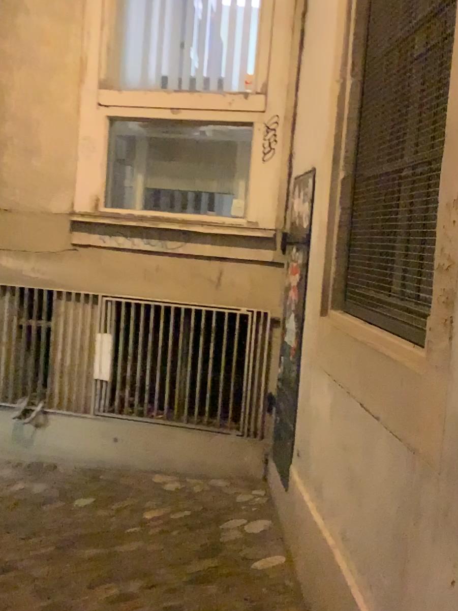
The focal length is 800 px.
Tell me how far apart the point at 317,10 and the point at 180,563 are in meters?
2.07

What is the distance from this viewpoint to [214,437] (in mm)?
3860

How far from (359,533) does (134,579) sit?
1.07 metres

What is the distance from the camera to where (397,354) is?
1.71 m

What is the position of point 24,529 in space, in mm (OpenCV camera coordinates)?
(-793, 868, 3162)

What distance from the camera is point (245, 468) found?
3.76m

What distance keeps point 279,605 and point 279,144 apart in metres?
1.93

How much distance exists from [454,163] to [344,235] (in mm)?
1111

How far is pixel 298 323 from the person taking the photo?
3.14 meters

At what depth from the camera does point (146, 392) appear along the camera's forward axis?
3947 mm

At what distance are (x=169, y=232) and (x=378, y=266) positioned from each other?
5.81 ft

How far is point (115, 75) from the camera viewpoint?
13.1ft

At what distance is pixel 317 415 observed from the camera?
2.58 metres

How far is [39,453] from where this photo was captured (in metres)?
4.05

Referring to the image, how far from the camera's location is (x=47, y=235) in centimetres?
401

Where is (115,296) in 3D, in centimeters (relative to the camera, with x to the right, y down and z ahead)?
(-55, -4, 392)

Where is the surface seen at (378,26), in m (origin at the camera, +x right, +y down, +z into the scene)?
(0.44, -0.82, 2.34)
